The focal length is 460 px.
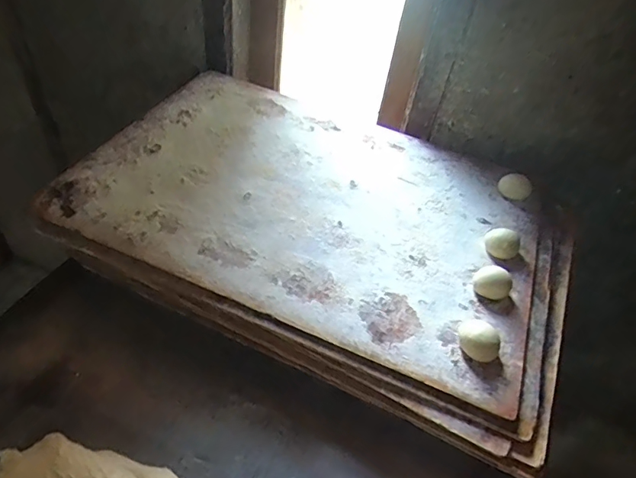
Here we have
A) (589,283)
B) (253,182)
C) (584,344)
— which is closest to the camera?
(253,182)

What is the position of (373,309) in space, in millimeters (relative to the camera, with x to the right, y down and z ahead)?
(62, 79, 520)

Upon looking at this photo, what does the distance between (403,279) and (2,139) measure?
1.296 meters

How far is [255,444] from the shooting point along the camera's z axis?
0.478 meters

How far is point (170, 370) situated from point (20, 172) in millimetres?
1161

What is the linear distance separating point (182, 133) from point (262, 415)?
1.458 ft

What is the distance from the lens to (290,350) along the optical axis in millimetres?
498

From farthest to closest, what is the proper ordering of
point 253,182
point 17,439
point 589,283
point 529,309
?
point 589,283
point 253,182
point 529,309
point 17,439

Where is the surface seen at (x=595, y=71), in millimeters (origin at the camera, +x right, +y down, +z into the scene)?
(387, -234, 648)

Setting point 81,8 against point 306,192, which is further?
point 81,8

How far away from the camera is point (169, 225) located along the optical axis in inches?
22.79

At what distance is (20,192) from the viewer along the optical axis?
143.0 centimetres

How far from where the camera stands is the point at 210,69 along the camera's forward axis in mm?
903

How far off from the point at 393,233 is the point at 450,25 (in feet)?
1.115

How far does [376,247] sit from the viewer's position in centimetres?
58.9

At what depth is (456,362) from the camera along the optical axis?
0.485 meters

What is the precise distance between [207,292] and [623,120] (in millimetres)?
676

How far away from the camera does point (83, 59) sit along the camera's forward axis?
1023 millimetres

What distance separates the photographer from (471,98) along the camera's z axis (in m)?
0.750

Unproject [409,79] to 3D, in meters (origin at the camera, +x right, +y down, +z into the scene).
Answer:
(0.153, -0.265, 0.774)

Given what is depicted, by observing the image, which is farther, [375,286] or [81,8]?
[81,8]

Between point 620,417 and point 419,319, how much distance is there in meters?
0.889

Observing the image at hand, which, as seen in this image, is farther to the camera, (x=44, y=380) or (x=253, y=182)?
(x=253, y=182)
